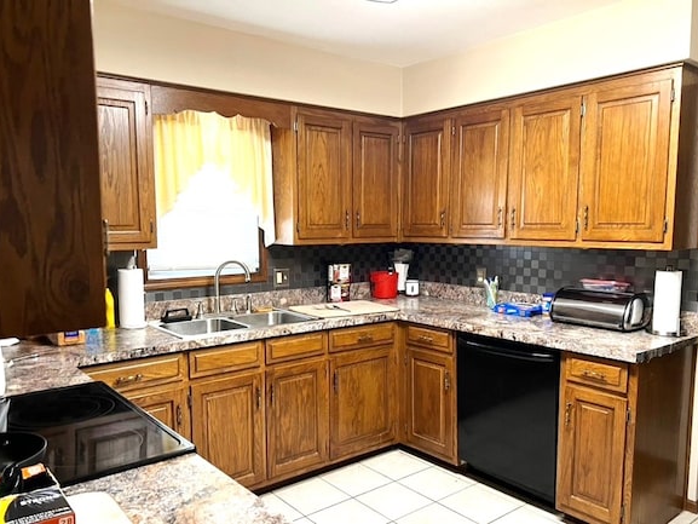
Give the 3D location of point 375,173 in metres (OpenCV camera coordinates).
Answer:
(0.19, -0.63, 3.69)

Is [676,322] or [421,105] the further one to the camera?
[421,105]

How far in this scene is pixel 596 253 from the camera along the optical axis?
10.1ft

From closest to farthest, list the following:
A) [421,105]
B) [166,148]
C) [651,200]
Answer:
[651,200] → [166,148] → [421,105]

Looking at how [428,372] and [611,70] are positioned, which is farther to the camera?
[428,372]

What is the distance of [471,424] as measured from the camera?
9.96 ft

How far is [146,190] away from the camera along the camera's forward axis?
2.74 metres

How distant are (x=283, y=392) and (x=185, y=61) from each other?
1.91 metres

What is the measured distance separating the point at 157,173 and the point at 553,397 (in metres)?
2.48

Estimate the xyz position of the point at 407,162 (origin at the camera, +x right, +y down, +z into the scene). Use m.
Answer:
(0.42, -0.72, 3.81)

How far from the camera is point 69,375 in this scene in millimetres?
1999

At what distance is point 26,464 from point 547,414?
2.33 m

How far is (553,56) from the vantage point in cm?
290

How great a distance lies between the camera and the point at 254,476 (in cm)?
284

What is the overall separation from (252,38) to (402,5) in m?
0.95

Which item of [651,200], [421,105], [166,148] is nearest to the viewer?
[651,200]

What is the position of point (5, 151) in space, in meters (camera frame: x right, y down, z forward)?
(-0.41, -0.13, 0.61)

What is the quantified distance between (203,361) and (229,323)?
1.83 ft

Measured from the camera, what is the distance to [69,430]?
1474 mm

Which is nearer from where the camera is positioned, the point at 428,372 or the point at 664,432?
the point at 664,432

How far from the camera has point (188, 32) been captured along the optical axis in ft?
9.27

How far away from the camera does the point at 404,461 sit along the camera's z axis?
3.33 m

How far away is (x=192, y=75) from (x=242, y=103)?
328 mm
